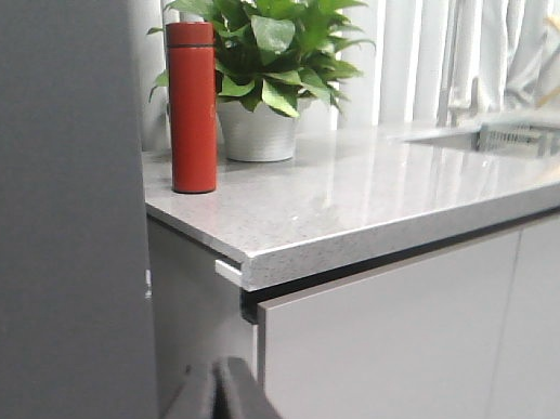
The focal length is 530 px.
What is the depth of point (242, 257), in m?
0.616
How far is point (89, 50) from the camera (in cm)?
40.5
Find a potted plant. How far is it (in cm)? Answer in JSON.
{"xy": [262, 65], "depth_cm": 93.8}
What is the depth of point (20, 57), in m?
0.382
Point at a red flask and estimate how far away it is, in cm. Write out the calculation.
Position in the image: (192, 106)
Opposite edges: (189, 22), (195, 193)
Apparent span = sqrt((195 - 189)^2 + (193 - 22)^2) = 171 px
Physical span ≈ 25.5 cm
Depth = focal length * physical span / apparent span = 530 * 25.5 / 171 = 79.0 cm
